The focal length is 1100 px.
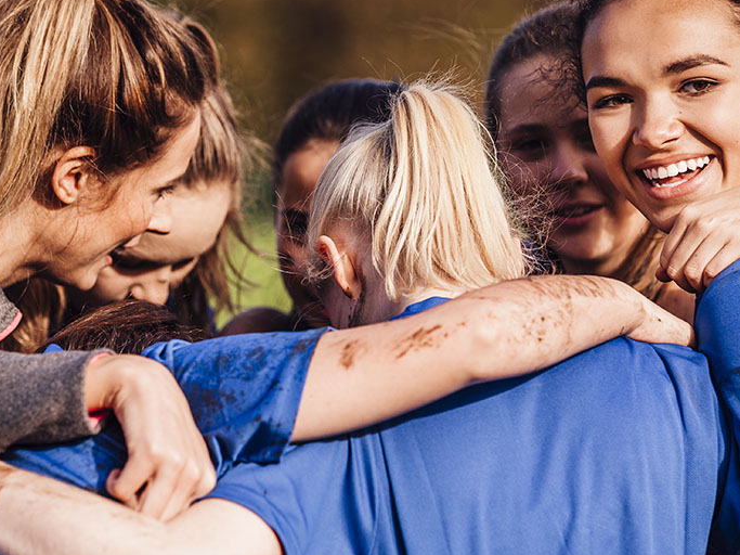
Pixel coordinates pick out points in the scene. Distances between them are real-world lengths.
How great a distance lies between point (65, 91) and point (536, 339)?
6.25 ft

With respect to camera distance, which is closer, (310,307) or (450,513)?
(450,513)

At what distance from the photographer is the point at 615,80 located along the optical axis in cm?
323

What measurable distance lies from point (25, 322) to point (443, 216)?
2351 mm

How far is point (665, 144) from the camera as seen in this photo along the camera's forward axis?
3.16 meters

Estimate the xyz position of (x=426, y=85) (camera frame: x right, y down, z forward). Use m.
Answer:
(0.15, -0.51, 2.92)

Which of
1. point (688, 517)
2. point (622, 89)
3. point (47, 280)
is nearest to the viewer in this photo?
point (688, 517)

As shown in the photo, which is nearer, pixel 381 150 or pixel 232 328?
pixel 381 150

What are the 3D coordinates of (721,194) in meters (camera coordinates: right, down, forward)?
(0.88, -0.21, 2.81)

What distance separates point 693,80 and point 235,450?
186 centimetres

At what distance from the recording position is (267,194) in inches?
221

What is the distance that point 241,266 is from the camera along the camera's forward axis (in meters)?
5.13

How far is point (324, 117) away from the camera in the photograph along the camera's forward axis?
4.42 metres

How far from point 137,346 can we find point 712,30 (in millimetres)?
1845

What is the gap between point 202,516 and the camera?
1.89 metres

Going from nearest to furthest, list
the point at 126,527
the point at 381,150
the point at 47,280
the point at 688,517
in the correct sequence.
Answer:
the point at 126,527, the point at 688,517, the point at 381,150, the point at 47,280

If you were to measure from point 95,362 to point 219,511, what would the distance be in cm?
40

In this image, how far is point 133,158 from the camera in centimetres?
359

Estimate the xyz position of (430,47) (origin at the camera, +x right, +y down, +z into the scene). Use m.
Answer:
(1.98, -7.56, 36.51)

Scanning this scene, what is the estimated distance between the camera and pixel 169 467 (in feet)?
6.21

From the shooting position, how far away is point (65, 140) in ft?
11.3

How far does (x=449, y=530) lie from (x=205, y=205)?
2461 millimetres

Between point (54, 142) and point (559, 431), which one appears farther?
point (54, 142)
